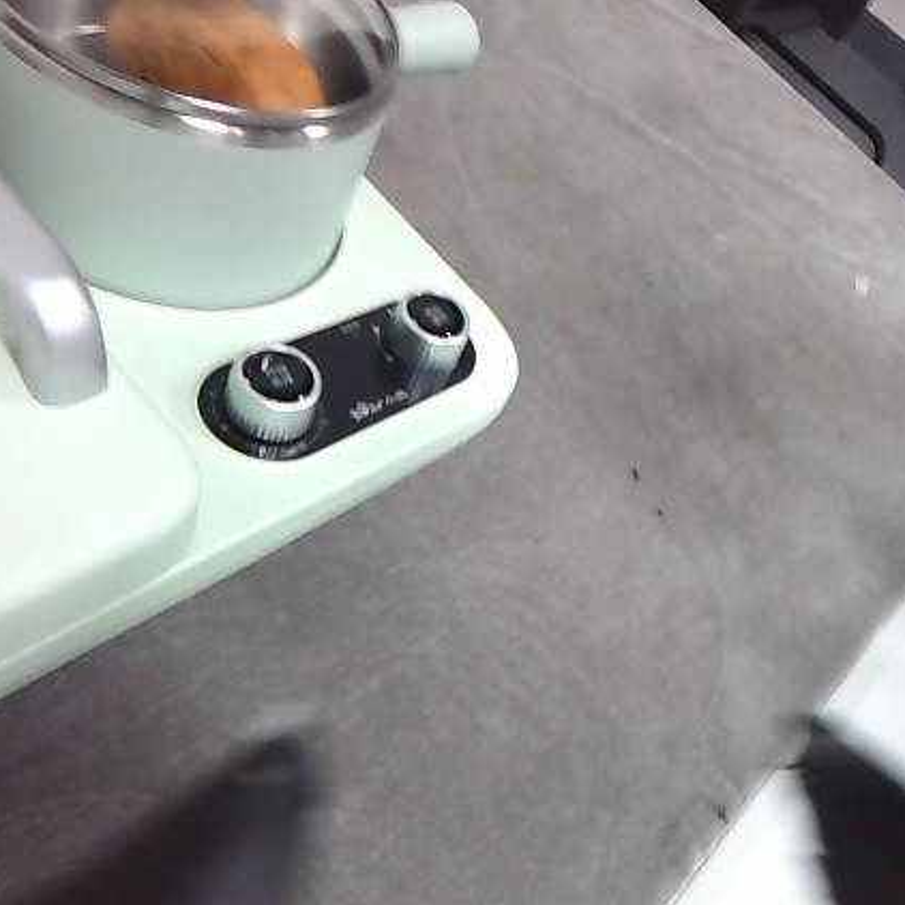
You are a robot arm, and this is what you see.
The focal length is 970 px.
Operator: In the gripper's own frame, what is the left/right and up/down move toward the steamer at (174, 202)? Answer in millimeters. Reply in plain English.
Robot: Go 135 millimeters left and 53 millimeters up.
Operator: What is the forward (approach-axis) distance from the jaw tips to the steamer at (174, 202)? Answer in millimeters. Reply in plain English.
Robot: The steamer at (174, 202): 257 millimeters.
